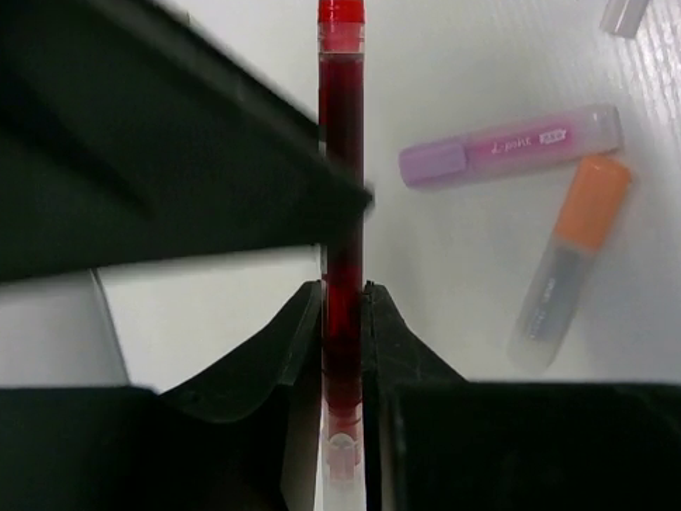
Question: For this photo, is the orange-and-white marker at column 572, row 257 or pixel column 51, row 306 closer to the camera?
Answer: orange-and-white marker at column 572, row 257

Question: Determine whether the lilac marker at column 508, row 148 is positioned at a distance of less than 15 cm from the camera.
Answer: nope

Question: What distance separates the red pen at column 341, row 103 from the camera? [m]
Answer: 0.111

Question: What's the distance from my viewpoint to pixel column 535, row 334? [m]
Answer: 0.290

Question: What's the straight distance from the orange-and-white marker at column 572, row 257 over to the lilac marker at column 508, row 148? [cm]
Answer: 6.3

